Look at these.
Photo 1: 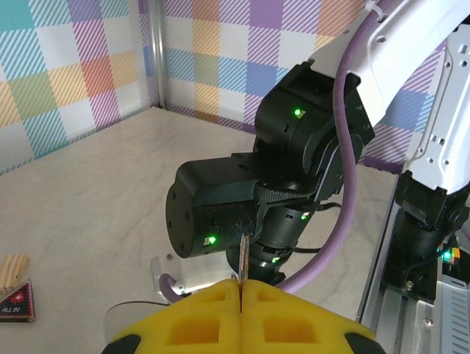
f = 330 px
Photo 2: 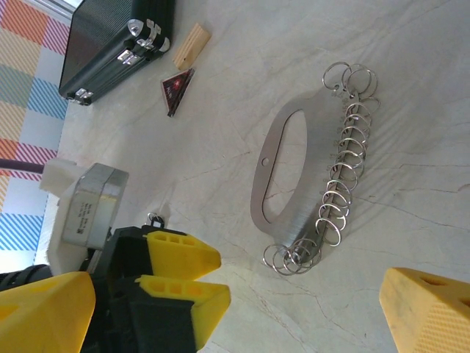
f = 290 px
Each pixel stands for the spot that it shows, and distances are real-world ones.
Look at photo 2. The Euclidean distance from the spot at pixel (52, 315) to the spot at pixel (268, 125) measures 237 mm.
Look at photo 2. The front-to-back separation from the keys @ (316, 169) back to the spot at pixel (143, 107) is 220 mm.
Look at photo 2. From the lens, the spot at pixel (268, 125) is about 280 mm away.
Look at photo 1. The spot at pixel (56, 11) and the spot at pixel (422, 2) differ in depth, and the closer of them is the spot at pixel (422, 2).
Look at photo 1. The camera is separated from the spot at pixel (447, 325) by 410 mm.
